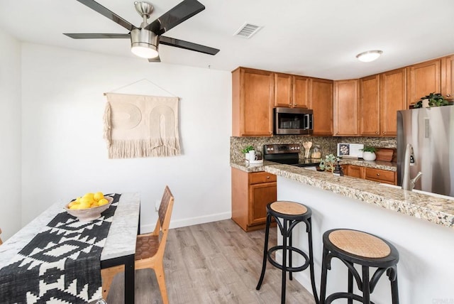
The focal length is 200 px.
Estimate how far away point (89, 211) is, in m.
1.506
